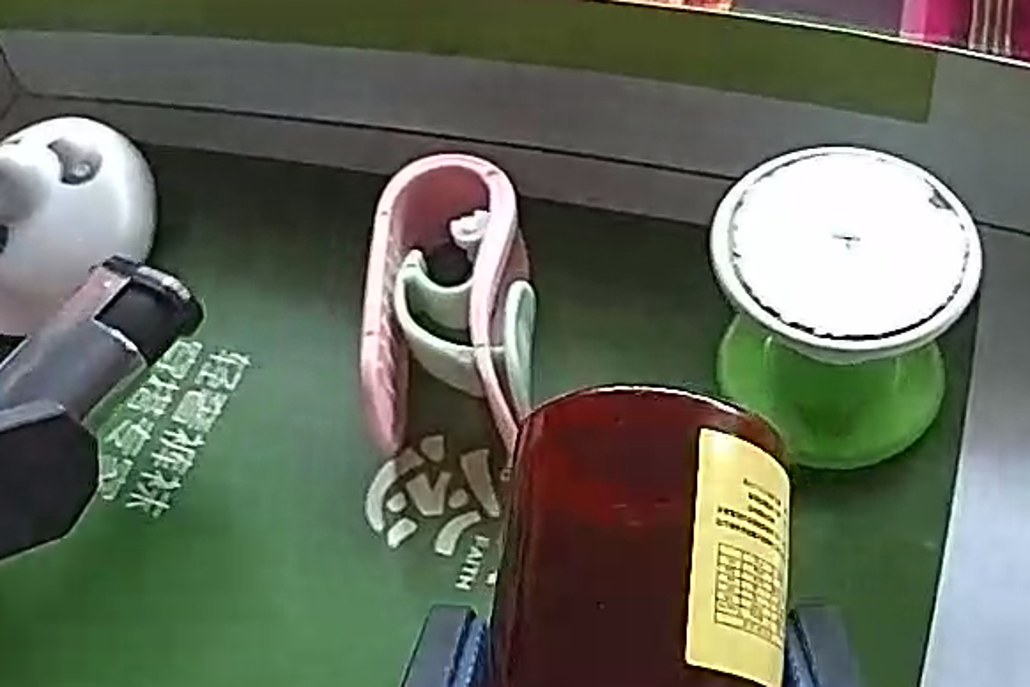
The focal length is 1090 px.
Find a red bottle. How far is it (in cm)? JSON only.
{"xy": [648, 574], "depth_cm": 10.3}
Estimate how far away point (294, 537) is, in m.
0.15
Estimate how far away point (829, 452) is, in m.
0.15
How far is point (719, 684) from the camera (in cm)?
9.9
